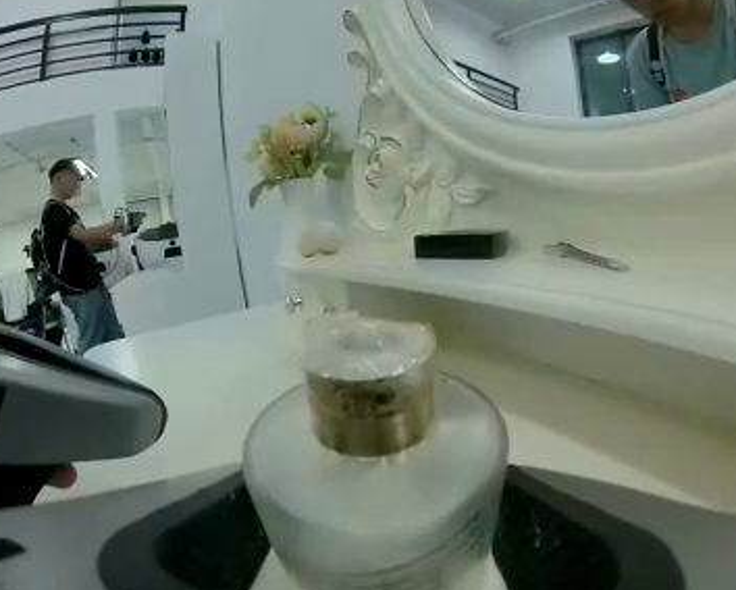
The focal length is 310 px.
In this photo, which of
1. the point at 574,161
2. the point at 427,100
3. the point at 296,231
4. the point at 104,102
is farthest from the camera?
the point at 104,102

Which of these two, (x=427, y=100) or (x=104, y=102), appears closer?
(x=427, y=100)

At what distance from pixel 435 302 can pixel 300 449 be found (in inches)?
9.88

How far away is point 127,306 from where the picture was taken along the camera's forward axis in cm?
120.6

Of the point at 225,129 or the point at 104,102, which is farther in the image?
the point at 104,102

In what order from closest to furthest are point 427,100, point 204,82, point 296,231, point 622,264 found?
point 622,264 < point 427,100 < point 296,231 < point 204,82

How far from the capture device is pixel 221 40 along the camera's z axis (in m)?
1.169

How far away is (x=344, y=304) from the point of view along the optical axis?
0.285 m

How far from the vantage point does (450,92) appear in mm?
256

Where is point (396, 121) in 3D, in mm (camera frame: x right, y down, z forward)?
(31, -195, 329)

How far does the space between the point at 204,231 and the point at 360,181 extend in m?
1.217

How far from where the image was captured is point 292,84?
61.8 cm

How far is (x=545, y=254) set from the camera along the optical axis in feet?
0.687

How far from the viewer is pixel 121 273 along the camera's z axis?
7.493 feet

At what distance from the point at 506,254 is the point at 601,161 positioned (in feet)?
0.304

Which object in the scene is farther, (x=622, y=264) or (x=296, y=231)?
(x=296, y=231)

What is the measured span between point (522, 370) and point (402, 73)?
1.025 ft

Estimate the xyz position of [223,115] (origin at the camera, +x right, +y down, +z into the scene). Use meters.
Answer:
(-0.668, -0.837, 1.284)

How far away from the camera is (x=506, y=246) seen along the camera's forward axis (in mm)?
228

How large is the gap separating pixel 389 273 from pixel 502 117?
0.156m

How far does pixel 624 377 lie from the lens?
6.84 inches

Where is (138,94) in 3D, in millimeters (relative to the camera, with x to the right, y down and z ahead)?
(-2281, -2015, 2445)

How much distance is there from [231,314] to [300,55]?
541mm
